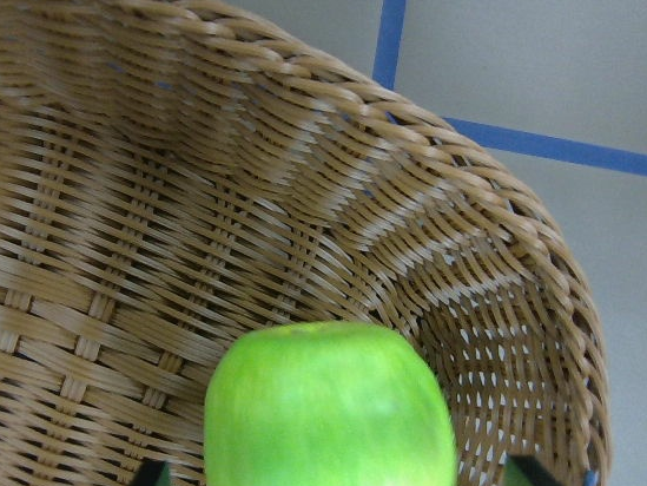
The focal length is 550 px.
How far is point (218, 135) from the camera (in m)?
0.20
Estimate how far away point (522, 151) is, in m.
0.25
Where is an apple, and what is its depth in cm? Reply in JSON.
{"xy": [331, 461], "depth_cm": 15.7}
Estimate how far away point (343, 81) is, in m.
0.17
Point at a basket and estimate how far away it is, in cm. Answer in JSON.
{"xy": [153, 178], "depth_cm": 21.4}
